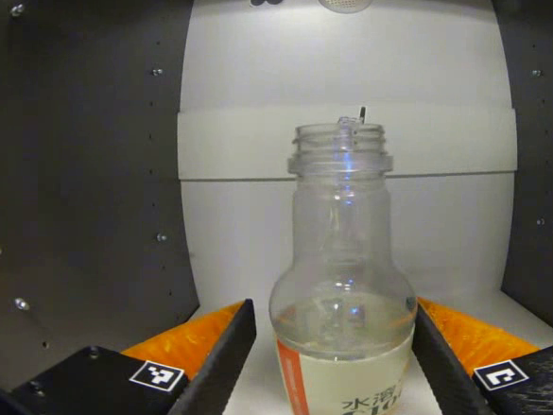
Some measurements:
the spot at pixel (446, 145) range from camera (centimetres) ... 22.1
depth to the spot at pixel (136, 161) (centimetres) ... 21.2
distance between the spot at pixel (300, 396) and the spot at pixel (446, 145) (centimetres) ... 23.5
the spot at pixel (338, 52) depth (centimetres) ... 22.5
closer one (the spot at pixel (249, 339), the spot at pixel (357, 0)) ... spot at pixel (249, 339)
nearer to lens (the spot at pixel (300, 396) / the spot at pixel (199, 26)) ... spot at pixel (300, 396)
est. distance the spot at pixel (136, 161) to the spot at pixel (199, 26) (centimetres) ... 16.2
